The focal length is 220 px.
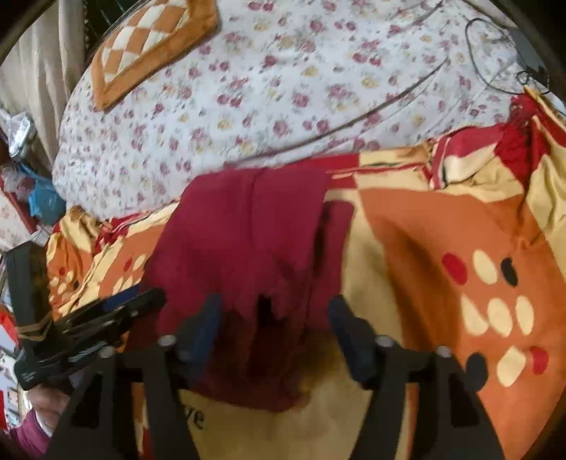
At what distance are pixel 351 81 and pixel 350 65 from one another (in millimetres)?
35

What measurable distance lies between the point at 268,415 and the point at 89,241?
25.54 inches

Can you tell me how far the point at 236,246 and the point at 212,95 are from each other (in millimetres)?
323

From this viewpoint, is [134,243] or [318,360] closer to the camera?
[318,360]

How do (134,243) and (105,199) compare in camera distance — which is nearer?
(134,243)

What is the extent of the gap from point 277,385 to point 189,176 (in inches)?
15.32

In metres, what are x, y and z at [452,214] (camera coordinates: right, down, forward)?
(0.200, -0.030, 0.179)

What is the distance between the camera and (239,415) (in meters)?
0.131

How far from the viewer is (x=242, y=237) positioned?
19.9 centimetres

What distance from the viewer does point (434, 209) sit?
19.1 cm

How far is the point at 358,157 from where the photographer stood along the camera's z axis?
30.2 centimetres

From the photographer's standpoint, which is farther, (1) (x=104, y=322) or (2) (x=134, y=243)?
(2) (x=134, y=243)

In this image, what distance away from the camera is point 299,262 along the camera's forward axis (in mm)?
172

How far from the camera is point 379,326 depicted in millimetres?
140

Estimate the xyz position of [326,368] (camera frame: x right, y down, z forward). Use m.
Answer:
(0.039, 0.094, 0.137)

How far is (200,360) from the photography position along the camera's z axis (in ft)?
0.246

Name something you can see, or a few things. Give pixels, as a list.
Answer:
- garment (248, 230)
- checkered orange cushion (149, 46)
- black cable (467, 39)

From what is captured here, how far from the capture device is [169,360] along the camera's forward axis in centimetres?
6.7
